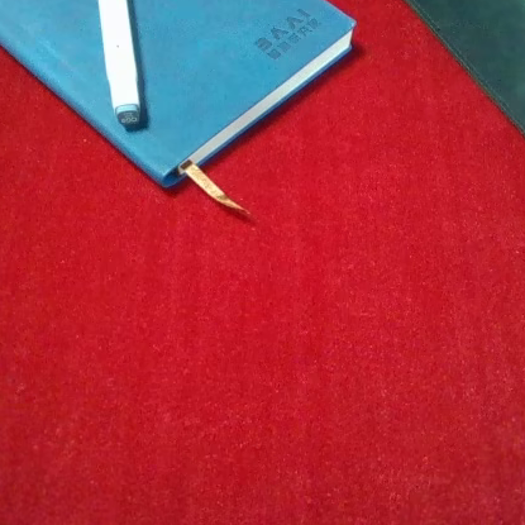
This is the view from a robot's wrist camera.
The gripper should point straight at the notebook seen at x=230, y=34. How far must it move in each in-plane direction? Use a full sentence.
Depth aside, aligning with the notebook seen at x=230, y=34 needs a move of 2.1 centimeters to the left and 0.2 centimeters up.
How far away does the notebook seen at x=230, y=34 sit from the point where this was shot? Use a full sentence.
The notebook seen at x=230, y=34 sits 45.0 centimeters from the camera.
